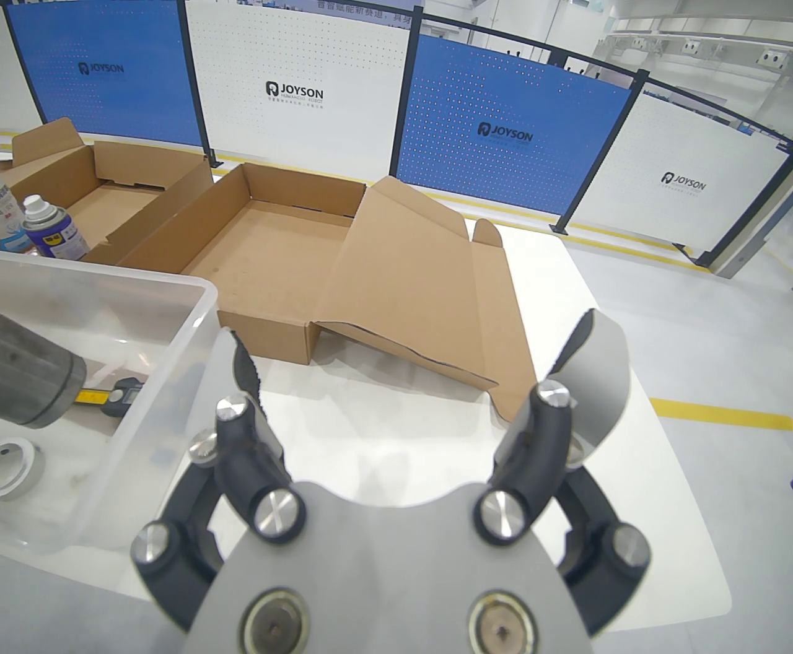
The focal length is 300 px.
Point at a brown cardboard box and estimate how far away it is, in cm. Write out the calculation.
Position in the image: (398, 278)
Edges: (163, 225), (520, 317)
Size in the image = √((520 − 163)² + (317 − 225)²) = 369 px
Actual size ≈ 48.0 cm
Distance = focal length × actual size ÷ size in the image = 300 × 48.0 ÷ 369 = 39.0 cm
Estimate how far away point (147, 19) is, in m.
1.712
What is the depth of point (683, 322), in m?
1.799
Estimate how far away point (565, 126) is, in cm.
197.4
